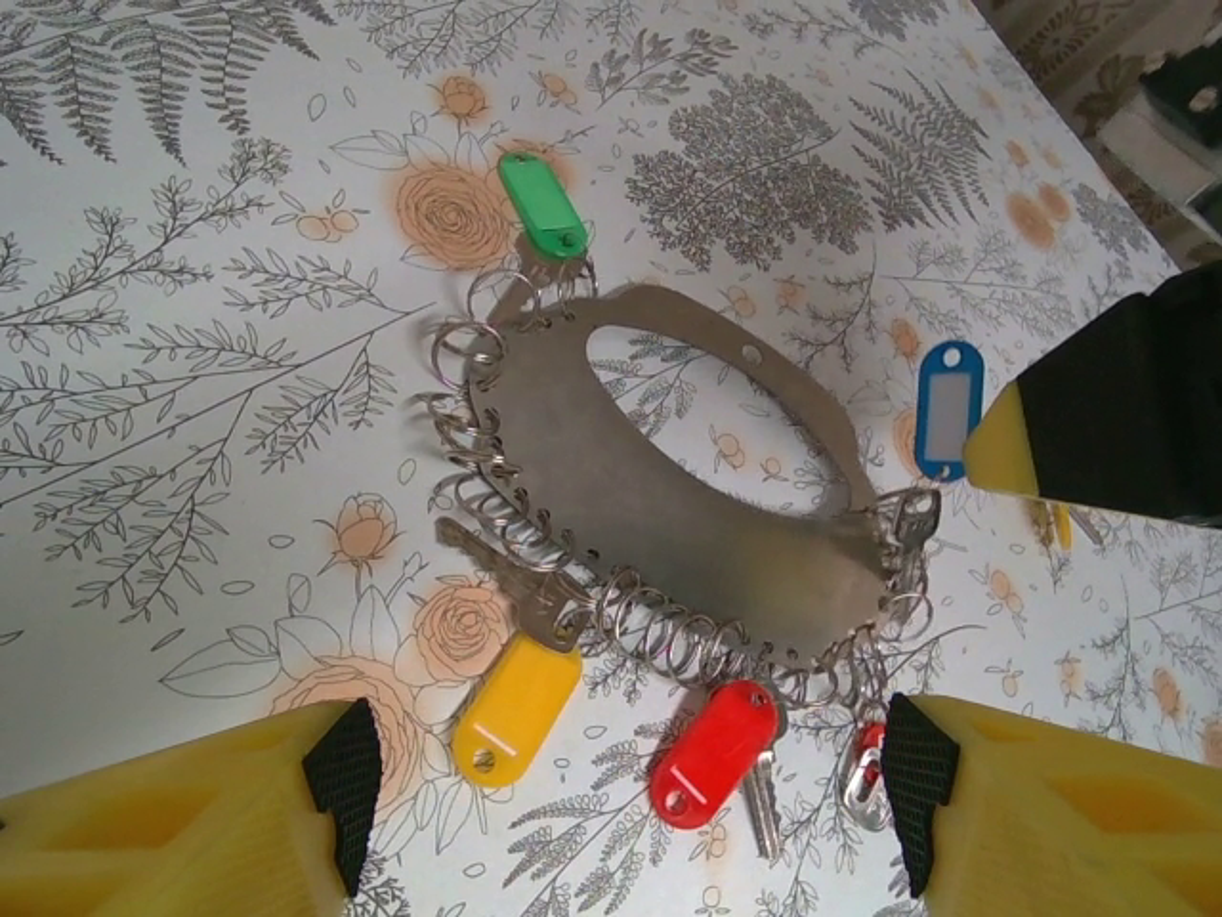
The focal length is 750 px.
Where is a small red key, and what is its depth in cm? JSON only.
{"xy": [711, 759], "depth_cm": 21.6}
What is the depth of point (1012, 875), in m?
0.07
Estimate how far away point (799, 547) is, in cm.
27.3
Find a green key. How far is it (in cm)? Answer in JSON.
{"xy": [558, 234], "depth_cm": 27.2}
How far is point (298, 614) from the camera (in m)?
0.19
